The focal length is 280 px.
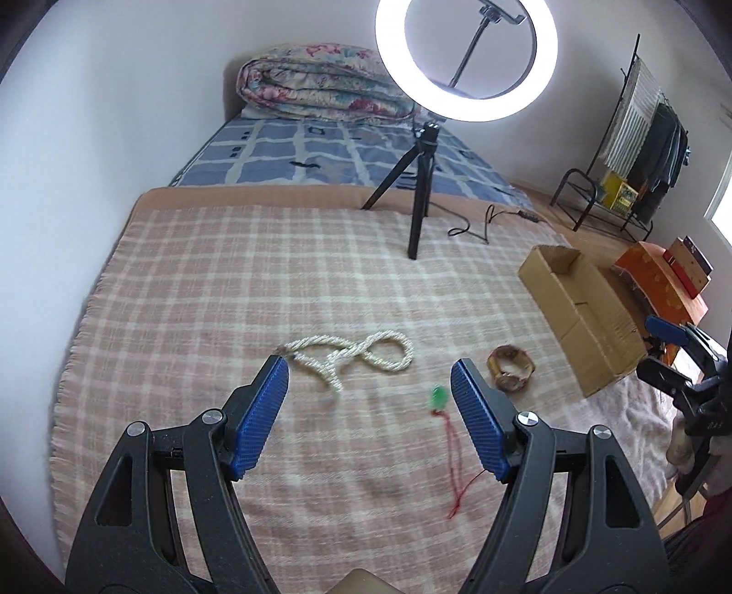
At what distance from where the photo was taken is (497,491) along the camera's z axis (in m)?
0.20

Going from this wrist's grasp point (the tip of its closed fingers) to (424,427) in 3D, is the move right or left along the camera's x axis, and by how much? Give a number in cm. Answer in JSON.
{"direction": "right", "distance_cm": 5.6}

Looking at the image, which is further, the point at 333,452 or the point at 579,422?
the point at 579,422

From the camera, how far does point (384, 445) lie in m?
0.23

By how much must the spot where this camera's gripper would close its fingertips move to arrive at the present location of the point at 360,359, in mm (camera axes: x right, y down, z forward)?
(-6, 39, 157)

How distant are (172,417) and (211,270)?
193 mm

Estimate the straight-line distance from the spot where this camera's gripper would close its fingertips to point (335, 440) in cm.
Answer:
13.9

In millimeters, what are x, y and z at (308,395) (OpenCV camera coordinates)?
(-55, 100, 248)

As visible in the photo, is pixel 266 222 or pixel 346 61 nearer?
pixel 266 222

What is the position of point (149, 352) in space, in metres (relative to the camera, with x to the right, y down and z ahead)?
(-0.230, 0.068, 0.229)

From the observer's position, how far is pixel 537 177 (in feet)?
5.88

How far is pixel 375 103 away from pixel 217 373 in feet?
3.52

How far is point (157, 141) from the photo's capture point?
0.40m

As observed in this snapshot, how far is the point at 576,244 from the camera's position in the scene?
139.8 cm

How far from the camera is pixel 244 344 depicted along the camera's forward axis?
0.27m

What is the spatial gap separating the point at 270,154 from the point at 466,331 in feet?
2.03

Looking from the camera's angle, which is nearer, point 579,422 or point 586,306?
point 579,422

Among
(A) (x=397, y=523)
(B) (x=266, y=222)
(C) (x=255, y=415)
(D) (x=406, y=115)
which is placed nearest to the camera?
(C) (x=255, y=415)

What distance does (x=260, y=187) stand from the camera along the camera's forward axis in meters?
0.48

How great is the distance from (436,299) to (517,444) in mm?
307

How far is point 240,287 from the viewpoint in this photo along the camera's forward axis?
316mm

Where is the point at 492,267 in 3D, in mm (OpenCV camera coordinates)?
(212, -36, 445)

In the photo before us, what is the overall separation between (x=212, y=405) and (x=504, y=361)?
0.33m

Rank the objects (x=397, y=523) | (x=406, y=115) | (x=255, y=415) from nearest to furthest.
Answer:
(x=255, y=415), (x=397, y=523), (x=406, y=115)

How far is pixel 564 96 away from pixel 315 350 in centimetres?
225.9

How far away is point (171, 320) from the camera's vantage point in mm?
262

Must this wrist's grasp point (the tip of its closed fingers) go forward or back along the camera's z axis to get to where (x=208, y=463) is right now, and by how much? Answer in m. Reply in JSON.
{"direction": "back", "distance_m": 0.077}
